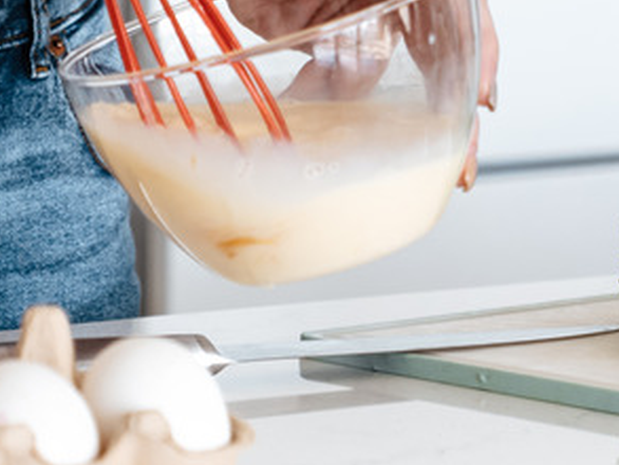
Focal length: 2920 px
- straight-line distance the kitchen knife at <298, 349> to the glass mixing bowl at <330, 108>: 8 inches
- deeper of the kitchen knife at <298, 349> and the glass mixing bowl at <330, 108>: The kitchen knife
